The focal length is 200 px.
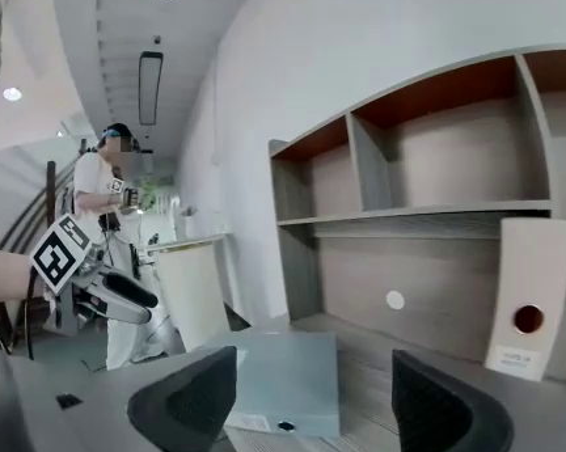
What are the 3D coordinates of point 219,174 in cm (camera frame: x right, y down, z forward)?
(-48.6, -39.3, 151.0)

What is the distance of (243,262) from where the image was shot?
1.284 m

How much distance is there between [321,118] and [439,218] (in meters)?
0.468

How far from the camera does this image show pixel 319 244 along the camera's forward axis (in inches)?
25.99

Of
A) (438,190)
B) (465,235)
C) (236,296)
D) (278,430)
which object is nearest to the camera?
(278,430)

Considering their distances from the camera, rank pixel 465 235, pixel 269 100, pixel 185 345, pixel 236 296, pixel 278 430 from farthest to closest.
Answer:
pixel 236 296 → pixel 185 345 → pixel 269 100 → pixel 465 235 → pixel 278 430

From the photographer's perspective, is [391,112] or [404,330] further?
[404,330]

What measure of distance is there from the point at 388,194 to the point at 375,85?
11.50 inches

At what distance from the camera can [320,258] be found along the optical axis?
66.0 cm

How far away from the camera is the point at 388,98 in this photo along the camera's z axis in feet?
1.000

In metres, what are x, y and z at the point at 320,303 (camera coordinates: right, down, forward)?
(0.133, 0.282, 0.679)

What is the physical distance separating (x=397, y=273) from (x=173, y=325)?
2017 mm

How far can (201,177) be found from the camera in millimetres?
2055

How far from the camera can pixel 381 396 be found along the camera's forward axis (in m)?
0.258

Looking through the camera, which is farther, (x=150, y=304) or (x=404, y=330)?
(x=404, y=330)

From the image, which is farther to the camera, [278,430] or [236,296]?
[236,296]

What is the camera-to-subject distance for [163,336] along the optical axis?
150.3 cm

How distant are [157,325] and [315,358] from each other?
6.680ft

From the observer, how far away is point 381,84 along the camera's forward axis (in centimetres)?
41.6

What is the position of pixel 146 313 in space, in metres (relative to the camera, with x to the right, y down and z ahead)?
(-0.205, 0.121, 0.250)

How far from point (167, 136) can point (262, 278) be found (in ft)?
10.579

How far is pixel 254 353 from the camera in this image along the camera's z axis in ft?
1.280

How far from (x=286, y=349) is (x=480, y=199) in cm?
51.2
